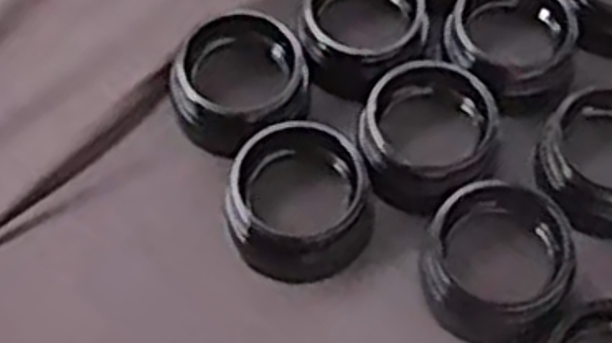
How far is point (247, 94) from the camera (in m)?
0.495
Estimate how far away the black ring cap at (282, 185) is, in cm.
48.0
